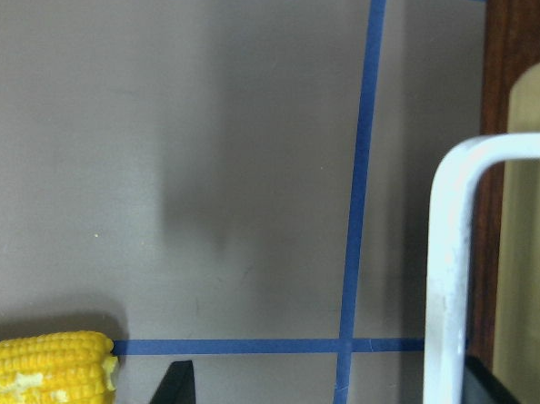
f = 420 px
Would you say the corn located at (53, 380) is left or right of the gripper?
left
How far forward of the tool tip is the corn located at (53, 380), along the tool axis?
4.7 cm
